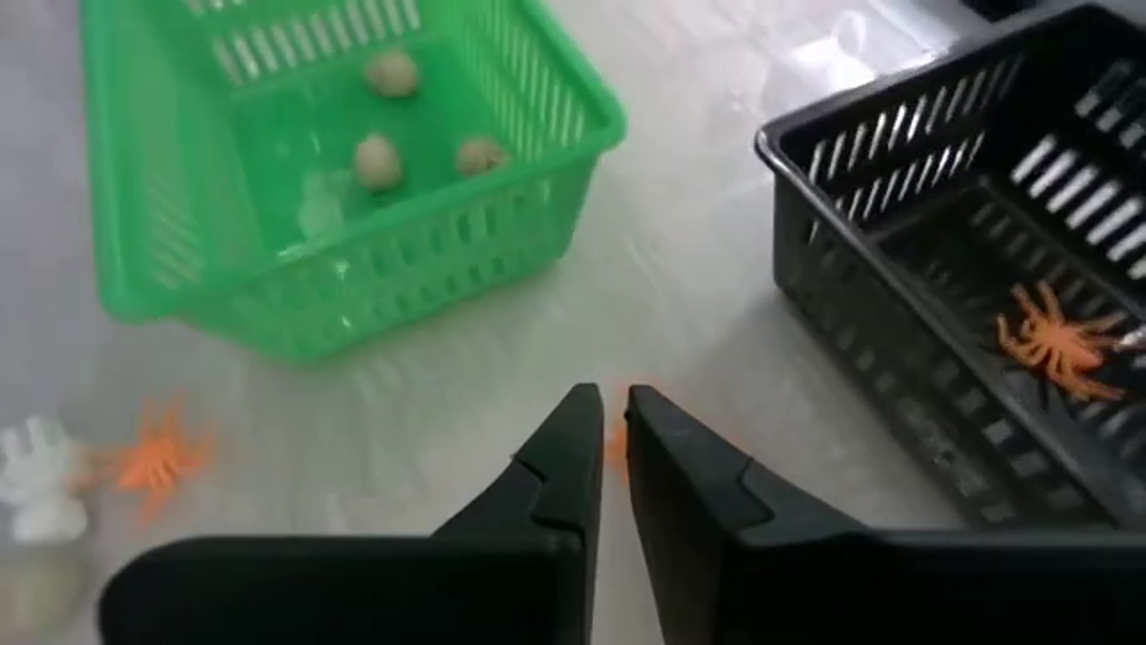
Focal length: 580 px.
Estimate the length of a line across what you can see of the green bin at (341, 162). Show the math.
True size ≈ 11.0 cm
Edge pixels: (90, 180), (588, 180)
Size in pixels = 588 − 90 = 498 px
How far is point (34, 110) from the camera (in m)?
0.223
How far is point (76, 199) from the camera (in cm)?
19.9
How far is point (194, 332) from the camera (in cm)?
17.1
